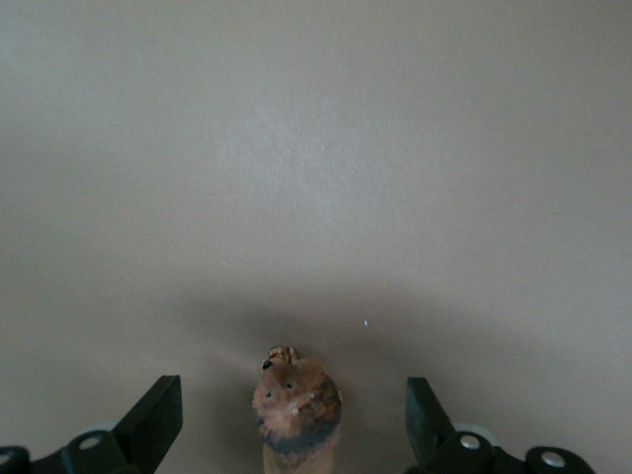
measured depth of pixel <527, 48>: 18.8 cm
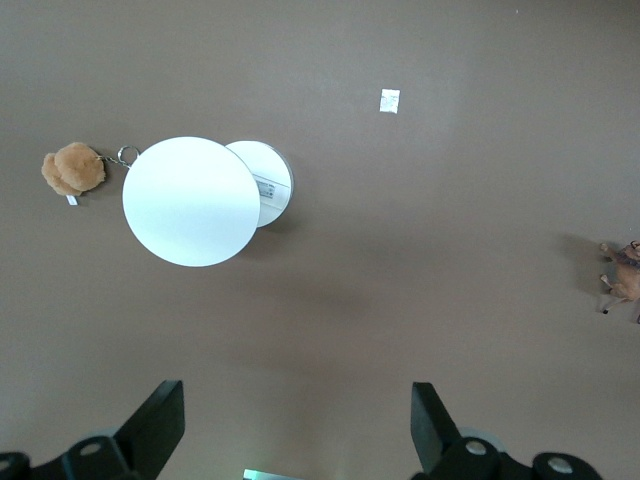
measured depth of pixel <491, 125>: 52.9 cm
